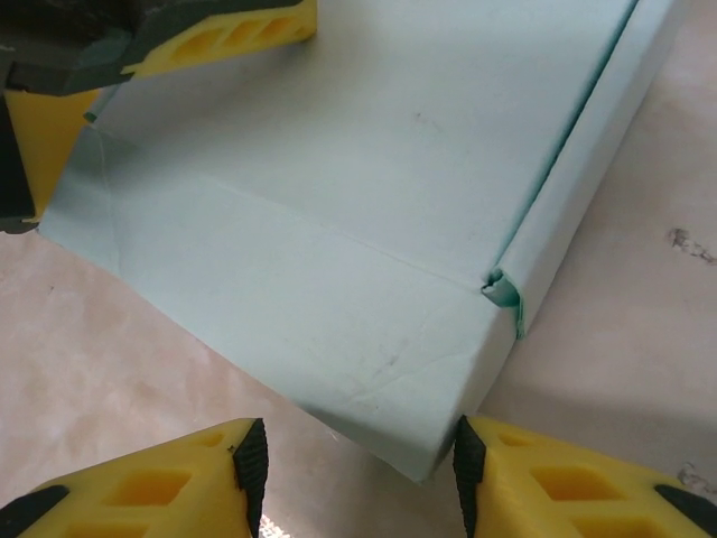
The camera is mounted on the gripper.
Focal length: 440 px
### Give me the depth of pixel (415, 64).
10.4 cm

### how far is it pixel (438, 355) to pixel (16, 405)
17.2 cm

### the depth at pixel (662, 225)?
10.9 cm

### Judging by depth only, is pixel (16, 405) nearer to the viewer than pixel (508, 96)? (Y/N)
N

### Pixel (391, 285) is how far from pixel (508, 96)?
4.9 cm

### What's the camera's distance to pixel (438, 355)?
8.8 cm

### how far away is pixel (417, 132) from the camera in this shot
9.9 cm

